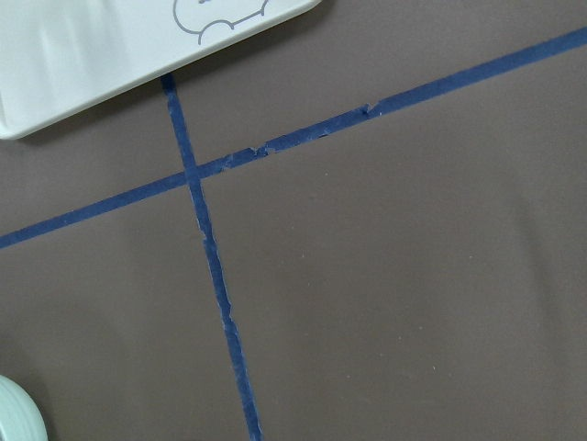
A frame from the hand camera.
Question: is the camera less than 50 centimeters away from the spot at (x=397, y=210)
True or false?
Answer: true

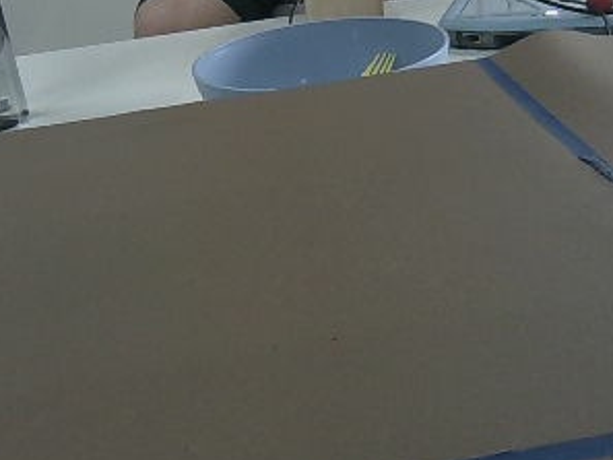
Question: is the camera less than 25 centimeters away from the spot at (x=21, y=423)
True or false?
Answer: false

